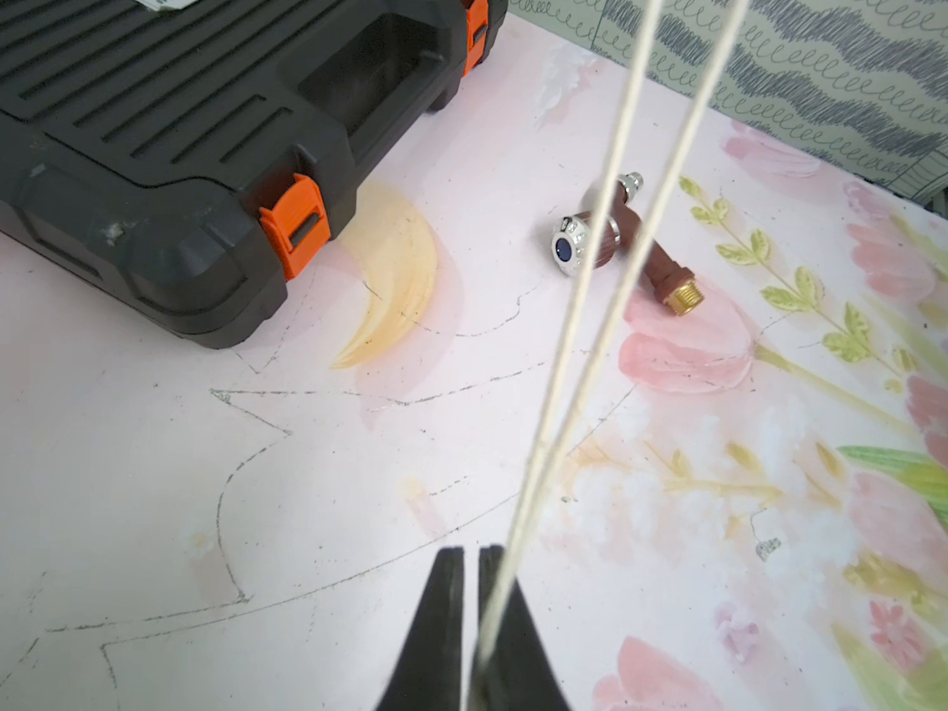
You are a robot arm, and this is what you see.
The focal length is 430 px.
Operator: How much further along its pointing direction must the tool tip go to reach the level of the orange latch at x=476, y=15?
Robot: 33.8cm
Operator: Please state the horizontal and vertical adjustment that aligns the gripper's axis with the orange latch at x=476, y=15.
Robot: right: 0.5cm and up: 14.1cm
